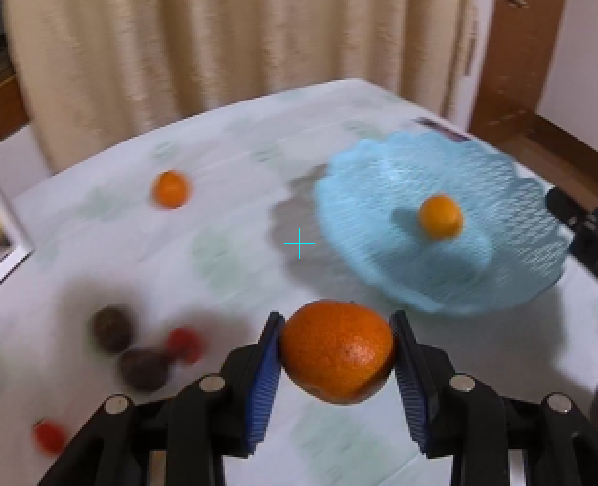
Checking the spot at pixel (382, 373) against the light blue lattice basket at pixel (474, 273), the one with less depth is the spot at pixel (382, 373).
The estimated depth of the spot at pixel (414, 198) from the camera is 12.5 inches.
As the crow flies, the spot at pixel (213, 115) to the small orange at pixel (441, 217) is 13.5 inches.
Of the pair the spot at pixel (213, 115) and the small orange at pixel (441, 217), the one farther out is the spot at pixel (213, 115).
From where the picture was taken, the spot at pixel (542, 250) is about 8.6 inches away.
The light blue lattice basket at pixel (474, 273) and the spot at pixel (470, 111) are 57.4 inches apart.
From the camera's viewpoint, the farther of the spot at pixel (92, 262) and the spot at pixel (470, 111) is the spot at pixel (470, 111).
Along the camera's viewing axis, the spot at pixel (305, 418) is 7.5 inches out.
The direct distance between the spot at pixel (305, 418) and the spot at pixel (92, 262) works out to 9.9 inches.
